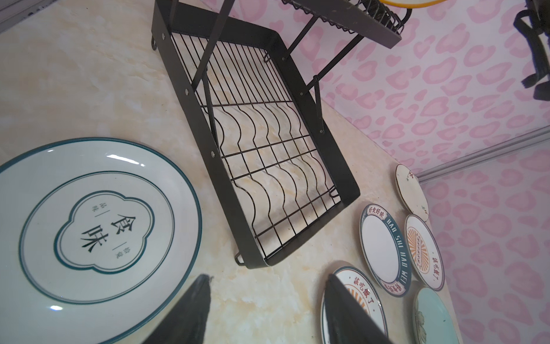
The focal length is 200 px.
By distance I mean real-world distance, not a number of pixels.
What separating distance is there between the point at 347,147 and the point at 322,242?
1.029 ft

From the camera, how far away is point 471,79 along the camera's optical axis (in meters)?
0.575

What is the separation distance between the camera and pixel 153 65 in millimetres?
325

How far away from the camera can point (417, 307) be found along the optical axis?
496mm

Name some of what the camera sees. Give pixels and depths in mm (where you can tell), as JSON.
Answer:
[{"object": "green-rimmed plate", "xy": [82, 222], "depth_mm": 201}, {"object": "black wire dish rack", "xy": [189, 97]}]

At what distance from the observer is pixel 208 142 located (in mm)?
266

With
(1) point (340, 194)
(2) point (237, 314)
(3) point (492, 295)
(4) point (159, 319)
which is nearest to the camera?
(4) point (159, 319)

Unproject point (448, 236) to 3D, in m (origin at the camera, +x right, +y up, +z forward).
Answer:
(0.638, -0.223, 0.761)

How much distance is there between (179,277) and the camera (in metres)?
0.227

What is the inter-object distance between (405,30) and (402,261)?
54.5 cm

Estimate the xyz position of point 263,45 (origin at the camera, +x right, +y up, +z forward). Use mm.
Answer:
(-29, 292, 488)

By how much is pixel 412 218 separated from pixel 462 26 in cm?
48.7

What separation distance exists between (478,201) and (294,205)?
0.775 m

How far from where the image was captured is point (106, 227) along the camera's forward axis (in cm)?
21.1

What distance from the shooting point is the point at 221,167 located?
0.829 ft

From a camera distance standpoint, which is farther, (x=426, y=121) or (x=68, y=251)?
(x=426, y=121)

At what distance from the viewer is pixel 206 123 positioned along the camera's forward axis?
25.8 centimetres

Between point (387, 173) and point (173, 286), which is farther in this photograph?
point (387, 173)
